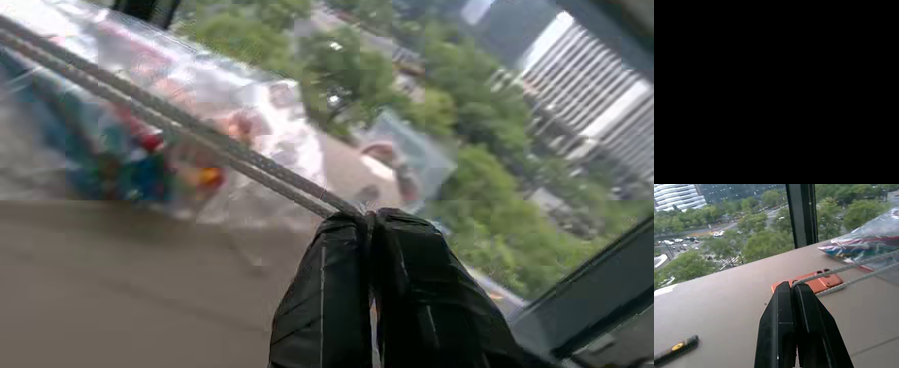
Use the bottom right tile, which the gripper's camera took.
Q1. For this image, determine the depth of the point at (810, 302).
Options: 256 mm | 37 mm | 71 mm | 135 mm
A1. 71 mm

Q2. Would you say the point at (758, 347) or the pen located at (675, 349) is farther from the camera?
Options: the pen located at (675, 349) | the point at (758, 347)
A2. the pen located at (675, 349)

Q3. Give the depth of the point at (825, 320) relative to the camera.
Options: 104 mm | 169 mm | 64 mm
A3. 64 mm

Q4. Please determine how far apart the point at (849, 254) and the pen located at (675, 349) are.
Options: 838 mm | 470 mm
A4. 470 mm

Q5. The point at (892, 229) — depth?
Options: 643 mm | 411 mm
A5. 411 mm

